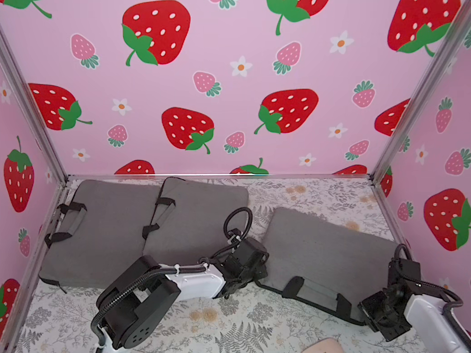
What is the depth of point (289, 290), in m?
0.912
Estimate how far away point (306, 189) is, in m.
1.209
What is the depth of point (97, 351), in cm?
56.2
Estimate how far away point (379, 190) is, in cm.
126.6
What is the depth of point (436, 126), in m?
0.962
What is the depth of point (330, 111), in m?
1.077
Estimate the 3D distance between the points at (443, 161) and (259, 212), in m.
0.540
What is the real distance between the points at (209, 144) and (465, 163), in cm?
73.6
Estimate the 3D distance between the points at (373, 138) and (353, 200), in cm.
22.3
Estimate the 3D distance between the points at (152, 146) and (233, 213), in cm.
47.8
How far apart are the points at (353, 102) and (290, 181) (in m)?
0.335
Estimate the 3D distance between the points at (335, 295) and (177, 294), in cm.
54.4
